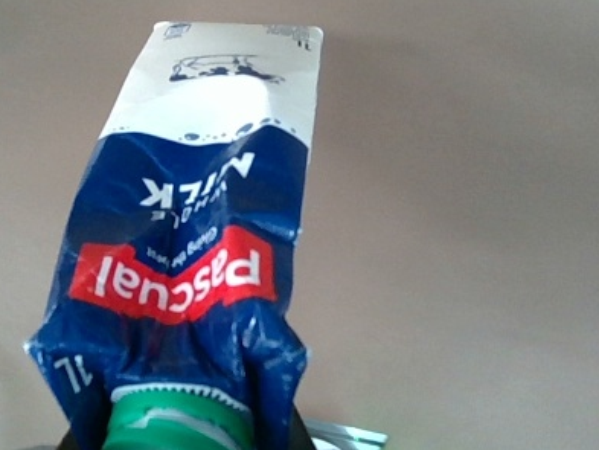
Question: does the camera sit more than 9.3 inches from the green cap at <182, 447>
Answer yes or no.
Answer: no

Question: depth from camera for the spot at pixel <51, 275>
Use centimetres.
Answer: around 55 centimetres

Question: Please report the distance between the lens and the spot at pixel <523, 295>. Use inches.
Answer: around 21 inches

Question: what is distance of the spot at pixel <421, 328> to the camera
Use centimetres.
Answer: around 57 centimetres

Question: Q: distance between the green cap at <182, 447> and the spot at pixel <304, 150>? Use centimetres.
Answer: around 9 centimetres

